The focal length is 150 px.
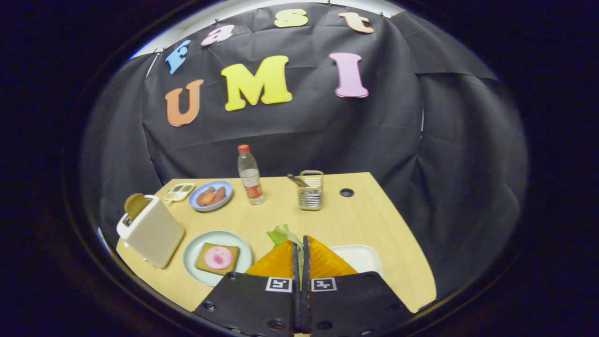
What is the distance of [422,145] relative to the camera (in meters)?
0.635

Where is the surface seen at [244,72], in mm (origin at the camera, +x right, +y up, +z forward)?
(-307, 583, 565)

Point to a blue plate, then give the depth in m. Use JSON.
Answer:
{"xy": [210, 195], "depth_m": 0.530}

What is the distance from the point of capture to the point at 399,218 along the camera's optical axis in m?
0.387

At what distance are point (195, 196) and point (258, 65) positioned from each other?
78.6 centimetres

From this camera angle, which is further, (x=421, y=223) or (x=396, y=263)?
(x=421, y=223)

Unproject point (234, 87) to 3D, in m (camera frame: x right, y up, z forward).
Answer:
(-0.365, 0.504, 0.605)

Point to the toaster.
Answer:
(150, 232)

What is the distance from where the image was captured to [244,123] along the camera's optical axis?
704 millimetres

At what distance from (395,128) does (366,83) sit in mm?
315

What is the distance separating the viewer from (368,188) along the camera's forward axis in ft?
1.871

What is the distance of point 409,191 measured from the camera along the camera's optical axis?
2.600 feet

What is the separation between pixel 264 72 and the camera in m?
0.576

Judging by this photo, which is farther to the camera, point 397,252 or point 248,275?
point 397,252

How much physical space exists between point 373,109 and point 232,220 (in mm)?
845

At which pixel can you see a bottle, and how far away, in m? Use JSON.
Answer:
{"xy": [250, 175], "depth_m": 0.467}

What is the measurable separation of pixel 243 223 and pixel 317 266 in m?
0.415

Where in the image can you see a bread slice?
(136, 205)

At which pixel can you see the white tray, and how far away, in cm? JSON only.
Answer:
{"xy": [360, 257], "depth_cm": 27.8}

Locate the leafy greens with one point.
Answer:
(281, 234)

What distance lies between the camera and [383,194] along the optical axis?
0.522 meters

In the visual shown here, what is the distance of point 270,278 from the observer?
61 millimetres

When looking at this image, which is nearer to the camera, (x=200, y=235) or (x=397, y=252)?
(x=397, y=252)
